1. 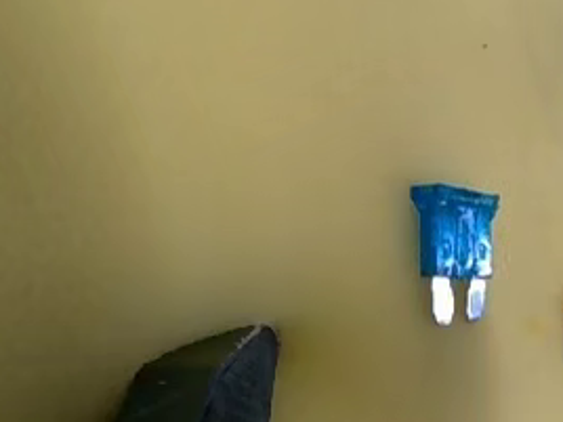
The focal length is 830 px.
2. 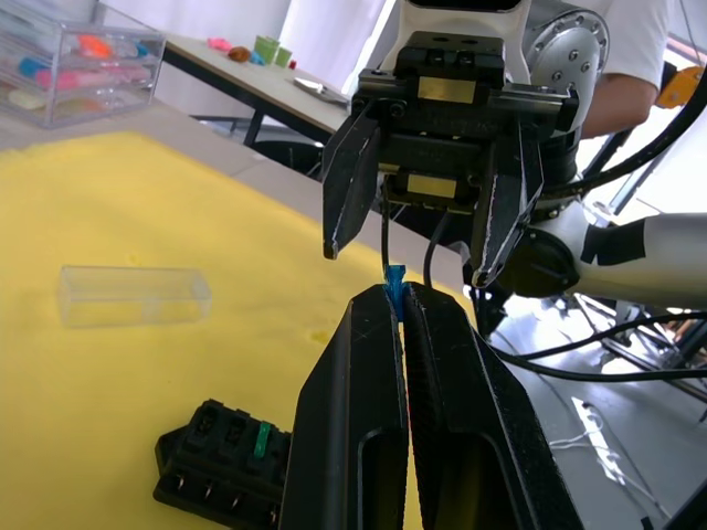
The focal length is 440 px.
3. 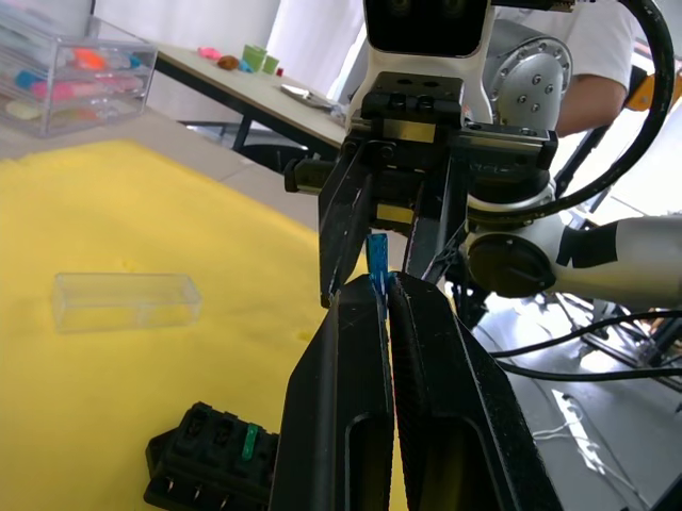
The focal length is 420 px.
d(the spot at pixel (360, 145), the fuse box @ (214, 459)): 161 mm
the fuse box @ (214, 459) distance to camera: 199 mm
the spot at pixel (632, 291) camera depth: 298 mm
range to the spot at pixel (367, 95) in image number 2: 161 mm
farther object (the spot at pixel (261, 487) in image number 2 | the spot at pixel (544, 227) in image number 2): the spot at pixel (544, 227) in image number 2
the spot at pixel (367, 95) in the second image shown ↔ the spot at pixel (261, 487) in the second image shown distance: 179 mm
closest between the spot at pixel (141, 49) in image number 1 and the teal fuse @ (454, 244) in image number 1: the spot at pixel (141, 49) in image number 1
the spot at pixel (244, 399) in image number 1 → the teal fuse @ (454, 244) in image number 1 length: 54 mm
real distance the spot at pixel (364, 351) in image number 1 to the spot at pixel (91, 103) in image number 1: 45 mm
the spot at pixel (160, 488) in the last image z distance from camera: 197 mm
